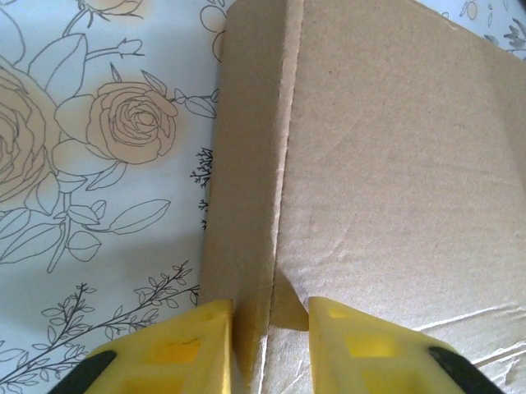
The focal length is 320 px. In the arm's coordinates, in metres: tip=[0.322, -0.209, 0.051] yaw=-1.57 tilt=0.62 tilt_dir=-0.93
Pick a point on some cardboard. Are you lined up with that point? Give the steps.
Cardboard: pixel (370, 176)
Spot straight below the gripper: (271, 314)
Offset right in the image ≈ 0.046 m
Offset up in the image ≈ 0.039 m
Image right, in the arm's axes = (cos(yaw), sin(yaw)) = (cos(-1.57), sin(-1.57)) = (0.001, -1.000)
Image up, in the arm's axes = (-sin(yaw), cos(yaw)) = (1.000, 0.001)
Move = offset right × image right + offset up × image up = 0.046 × (0.001, -1.000) + 0.039 × (1.000, 0.001) = (0.039, -0.046) m
New position = tip + move = (0.322, -0.209) + (0.039, -0.046) = (0.361, -0.255) m
Distance to move = √(0.039² + (-0.046)²) = 0.060 m
Lined up (within 0.02 m)? 0.060 ≥ 0.02, so no
